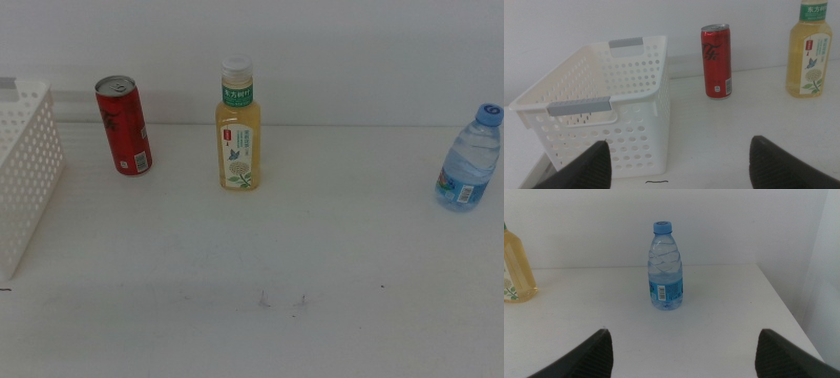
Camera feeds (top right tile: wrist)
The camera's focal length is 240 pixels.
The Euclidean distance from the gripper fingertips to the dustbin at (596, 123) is 176 mm.
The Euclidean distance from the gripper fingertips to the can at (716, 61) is 357 mm.
